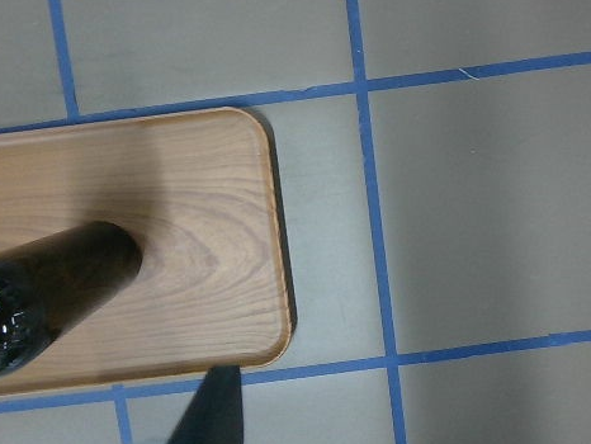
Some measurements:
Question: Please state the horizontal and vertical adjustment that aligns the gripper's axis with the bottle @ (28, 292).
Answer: The sideways and vertical offset from the gripper's axis to the bottle @ (28, 292) is 21.3 cm to the left and 3.5 cm down.

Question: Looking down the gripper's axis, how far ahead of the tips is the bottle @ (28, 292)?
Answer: 18.0 cm forward.

